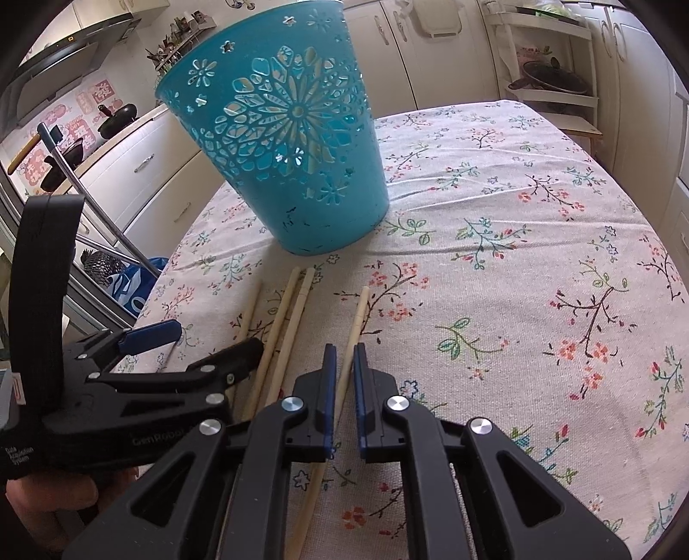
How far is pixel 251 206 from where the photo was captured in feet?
0.56

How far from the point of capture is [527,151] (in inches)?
7.25

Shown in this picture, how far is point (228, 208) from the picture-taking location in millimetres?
317

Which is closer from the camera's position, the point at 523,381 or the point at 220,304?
the point at 523,381

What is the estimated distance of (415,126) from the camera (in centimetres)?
28.5

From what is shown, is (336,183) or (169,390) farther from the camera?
(336,183)

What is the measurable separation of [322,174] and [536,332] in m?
0.14

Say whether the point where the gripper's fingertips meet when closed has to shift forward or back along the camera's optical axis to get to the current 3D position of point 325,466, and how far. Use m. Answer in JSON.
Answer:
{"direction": "back", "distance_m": 0.028}

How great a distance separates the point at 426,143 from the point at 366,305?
0.675 feet

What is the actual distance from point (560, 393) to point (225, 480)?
0.13 metres

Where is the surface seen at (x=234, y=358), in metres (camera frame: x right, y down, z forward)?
(-0.059, 0.036, 0.126)

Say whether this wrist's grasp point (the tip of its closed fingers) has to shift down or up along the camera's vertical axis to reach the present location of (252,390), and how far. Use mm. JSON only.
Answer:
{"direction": "down", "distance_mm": 22}

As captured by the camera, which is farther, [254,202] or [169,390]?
[254,202]

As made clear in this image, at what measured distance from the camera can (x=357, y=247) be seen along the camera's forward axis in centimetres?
18.4

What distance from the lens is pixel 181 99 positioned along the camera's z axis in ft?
0.30

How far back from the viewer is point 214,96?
0.303ft

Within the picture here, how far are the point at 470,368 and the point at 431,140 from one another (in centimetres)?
24.7

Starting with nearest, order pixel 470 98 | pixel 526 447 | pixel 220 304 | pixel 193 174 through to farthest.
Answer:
pixel 526 447 < pixel 220 304 < pixel 470 98 < pixel 193 174

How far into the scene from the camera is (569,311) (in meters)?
0.10

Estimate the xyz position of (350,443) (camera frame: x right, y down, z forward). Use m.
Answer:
(0.001, 0.069, 0.105)

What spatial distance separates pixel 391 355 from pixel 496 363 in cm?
5.1

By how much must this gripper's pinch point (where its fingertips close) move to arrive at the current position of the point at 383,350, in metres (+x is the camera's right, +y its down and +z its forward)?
(0.017, -0.006, 0.000)

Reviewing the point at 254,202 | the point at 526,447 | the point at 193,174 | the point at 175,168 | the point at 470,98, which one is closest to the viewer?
the point at 526,447

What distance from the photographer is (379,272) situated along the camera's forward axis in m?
0.16

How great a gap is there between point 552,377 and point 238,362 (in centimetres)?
15.2

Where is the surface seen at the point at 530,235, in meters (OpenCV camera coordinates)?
(0.115, -0.034, 0.136)

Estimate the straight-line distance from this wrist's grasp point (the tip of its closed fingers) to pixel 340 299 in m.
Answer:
0.04
